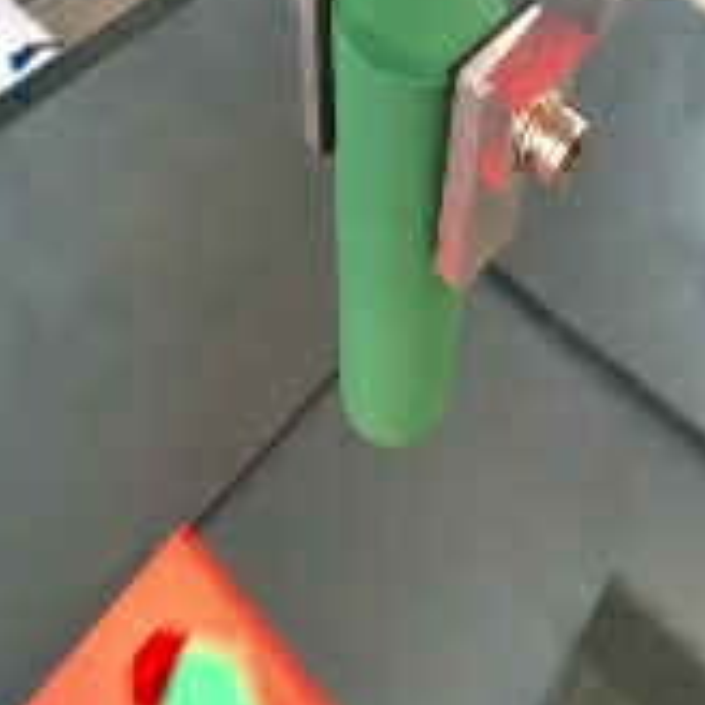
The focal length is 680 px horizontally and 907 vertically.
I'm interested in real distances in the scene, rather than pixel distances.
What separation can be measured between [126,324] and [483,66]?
335 millimetres

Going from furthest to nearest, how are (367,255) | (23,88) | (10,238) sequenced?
(23,88) > (10,238) > (367,255)

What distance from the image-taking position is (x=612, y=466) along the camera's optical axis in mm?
448

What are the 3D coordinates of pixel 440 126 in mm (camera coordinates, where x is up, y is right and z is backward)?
(32, 16, -124)

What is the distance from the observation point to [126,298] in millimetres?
405

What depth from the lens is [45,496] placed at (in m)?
0.384

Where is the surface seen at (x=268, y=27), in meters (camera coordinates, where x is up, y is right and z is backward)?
(0.165, -0.057, -0.449)

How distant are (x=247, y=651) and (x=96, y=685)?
0.076 m

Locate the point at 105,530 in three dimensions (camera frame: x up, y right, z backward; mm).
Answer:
(-79, -146, -402)

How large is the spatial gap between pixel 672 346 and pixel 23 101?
0.426m

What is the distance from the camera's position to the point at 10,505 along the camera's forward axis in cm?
37.4

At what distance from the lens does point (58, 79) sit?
39.0cm

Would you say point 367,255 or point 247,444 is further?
point 247,444

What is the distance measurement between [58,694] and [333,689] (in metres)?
0.145

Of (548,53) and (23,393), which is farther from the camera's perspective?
(23,393)

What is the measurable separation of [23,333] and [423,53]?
32.3 centimetres

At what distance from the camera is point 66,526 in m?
0.390

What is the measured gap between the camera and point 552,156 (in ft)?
0.359

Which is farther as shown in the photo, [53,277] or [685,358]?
[685,358]

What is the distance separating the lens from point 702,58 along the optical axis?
445 millimetres

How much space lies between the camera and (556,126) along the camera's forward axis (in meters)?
0.109

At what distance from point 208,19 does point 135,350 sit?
166 millimetres

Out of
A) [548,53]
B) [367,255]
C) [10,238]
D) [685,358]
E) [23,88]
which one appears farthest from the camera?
[685,358]
